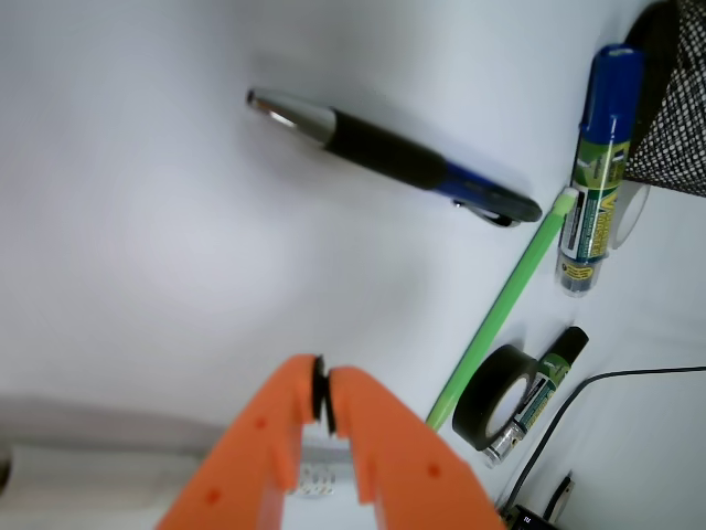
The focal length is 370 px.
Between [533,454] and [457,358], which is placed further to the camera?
[533,454]

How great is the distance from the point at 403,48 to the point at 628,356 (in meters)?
0.70

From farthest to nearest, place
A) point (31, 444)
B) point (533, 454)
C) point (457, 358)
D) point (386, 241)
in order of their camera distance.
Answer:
point (533, 454)
point (457, 358)
point (386, 241)
point (31, 444)

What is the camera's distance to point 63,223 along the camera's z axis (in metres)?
0.06

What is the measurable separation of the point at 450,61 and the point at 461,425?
184 millimetres

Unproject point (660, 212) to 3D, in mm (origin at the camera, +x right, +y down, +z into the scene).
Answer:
(288, -58, 367)

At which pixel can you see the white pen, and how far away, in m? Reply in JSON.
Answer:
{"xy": [313, 472], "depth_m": 0.130}

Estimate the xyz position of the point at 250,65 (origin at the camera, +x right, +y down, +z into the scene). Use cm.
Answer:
(-2.1, -3.8, 6.9)

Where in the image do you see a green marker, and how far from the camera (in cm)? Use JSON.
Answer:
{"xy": [541, 392], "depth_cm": 26.9}

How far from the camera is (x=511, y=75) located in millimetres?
120

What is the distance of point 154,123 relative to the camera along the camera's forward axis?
63mm

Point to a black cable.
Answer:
(629, 373)

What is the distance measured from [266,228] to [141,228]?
24 millimetres

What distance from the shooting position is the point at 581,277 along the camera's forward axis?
0.21 m

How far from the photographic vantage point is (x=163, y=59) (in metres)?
0.06

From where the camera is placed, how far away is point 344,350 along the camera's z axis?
0.400 feet

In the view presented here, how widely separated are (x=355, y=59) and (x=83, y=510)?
110mm

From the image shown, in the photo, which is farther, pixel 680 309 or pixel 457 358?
pixel 680 309

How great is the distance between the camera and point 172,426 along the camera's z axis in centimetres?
8.9

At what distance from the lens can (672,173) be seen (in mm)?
176
